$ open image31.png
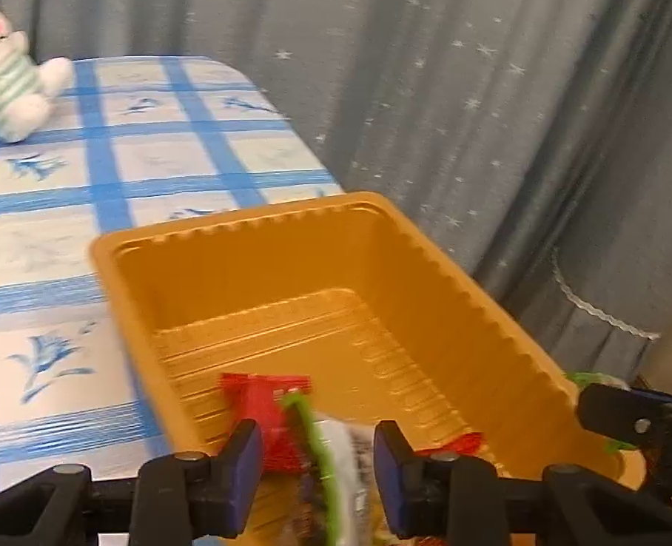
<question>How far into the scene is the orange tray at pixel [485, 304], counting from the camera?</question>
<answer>around 0.333 m</answer>
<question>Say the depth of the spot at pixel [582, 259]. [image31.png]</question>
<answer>around 1.195 m</answer>
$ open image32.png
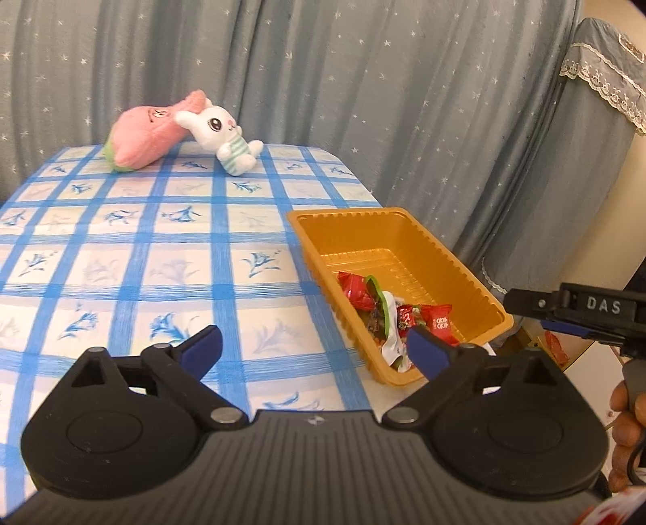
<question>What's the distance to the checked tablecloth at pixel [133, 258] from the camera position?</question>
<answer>around 0.358 m</answer>
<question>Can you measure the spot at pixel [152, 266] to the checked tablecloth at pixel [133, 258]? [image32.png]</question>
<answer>around 0.035 m</answer>
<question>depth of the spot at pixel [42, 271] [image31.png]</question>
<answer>around 0.341 m</answer>
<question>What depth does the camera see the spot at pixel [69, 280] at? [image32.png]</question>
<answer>around 0.297 m</answer>
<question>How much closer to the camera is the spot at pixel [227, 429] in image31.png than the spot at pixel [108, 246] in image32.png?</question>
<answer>0.070 m</answer>
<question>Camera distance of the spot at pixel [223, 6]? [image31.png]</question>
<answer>around 0.733 m</answer>
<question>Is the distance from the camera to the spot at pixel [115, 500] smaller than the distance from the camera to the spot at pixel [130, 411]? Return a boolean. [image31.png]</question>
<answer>true</answer>
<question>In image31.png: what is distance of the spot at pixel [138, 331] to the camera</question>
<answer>around 0.248 m</answer>
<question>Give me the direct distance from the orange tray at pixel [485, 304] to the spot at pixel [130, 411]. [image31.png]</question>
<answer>around 0.219 m</answer>
